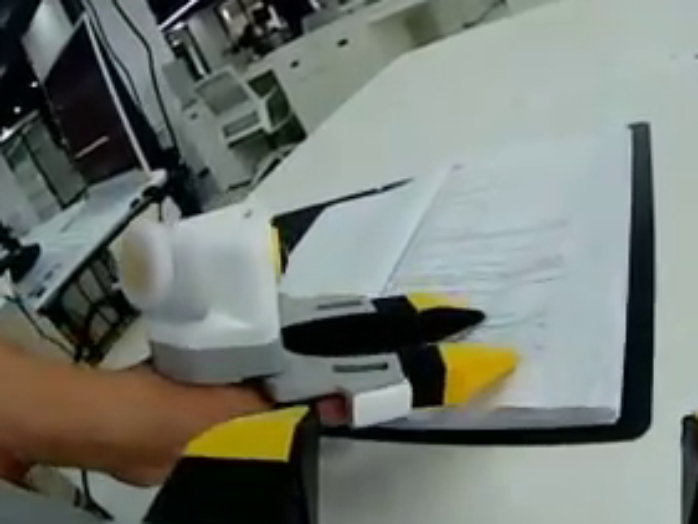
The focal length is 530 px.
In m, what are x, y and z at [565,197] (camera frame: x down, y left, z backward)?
(-0.048, -0.164, -0.373)

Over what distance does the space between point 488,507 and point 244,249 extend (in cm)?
16.1

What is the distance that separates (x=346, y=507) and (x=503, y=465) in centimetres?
9.1

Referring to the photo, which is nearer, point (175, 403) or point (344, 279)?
point (175, 403)

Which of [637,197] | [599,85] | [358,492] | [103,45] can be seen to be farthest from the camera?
[103,45]

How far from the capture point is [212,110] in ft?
11.47

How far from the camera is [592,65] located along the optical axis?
58.1cm

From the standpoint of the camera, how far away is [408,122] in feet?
2.44

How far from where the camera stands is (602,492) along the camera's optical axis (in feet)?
0.64

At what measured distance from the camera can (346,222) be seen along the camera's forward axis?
56.4 cm

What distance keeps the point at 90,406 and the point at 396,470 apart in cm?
16.3

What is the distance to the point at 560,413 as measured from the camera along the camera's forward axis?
0.759ft

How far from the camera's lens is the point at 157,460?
0.24 meters

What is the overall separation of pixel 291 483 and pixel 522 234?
0.31m

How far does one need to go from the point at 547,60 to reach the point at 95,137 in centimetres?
69.8

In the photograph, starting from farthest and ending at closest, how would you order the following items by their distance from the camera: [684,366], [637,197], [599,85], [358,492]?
[599,85] > [637,197] > [358,492] > [684,366]

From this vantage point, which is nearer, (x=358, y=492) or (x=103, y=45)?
(x=358, y=492)

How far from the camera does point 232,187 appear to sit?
3802 mm

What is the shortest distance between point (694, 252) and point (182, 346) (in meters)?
0.28

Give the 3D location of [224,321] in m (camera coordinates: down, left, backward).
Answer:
(0.026, 0.055, -0.224)

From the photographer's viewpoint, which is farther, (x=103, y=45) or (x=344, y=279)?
(x=103, y=45)

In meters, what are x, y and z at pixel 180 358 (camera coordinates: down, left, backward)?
(0.044, 0.077, -0.226)

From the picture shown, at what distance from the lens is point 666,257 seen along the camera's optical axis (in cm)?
27.6
